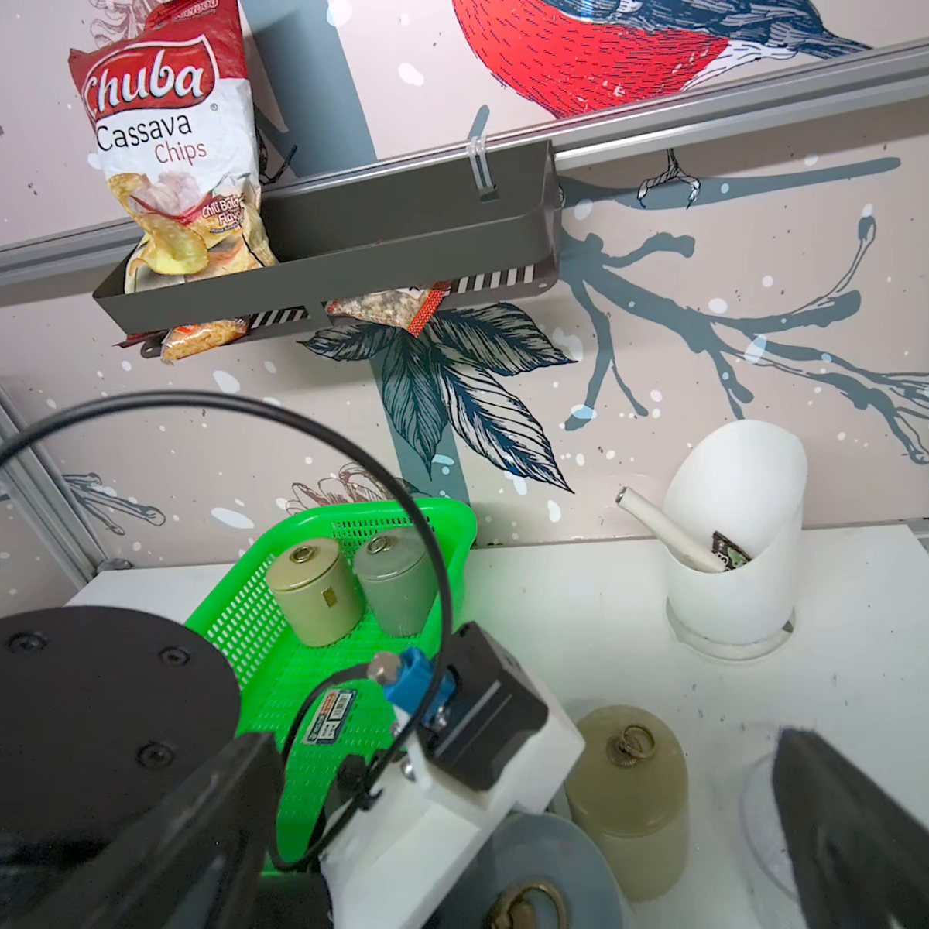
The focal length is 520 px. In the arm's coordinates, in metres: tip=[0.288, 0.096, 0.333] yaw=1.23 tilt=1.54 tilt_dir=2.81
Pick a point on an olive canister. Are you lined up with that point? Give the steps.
Olive canister: pixel (630, 779)
Going straight down, the gripper lands: below the picture
Offset right in the picture ≈ 0.031 m
Offset up in the picture ≈ 0.134 m
Picture right, in the arm's axes = (cos(yaw), sin(yaw)) = (cos(1.23), sin(1.23)) = (0.334, 0.942)
Picture up, in the arm's axes = (-sin(yaw), cos(yaw)) = (-0.942, 0.334)
Move = offset right · picture right + offset up · picture up = 0.031 · (0.334, 0.942) + 0.134 · (-0.942, 0.334) = (-0.116, 0.074) m
New position = tip + move = (0.288, 0.096) + (-0.116, 0.074) = (0.172, 0.170) m
Distance to move = √((-0.116)² + 0.074²) = 0.138 m
Lined up (within 0.02 m)? 0.138 ≥ 0.02, so no
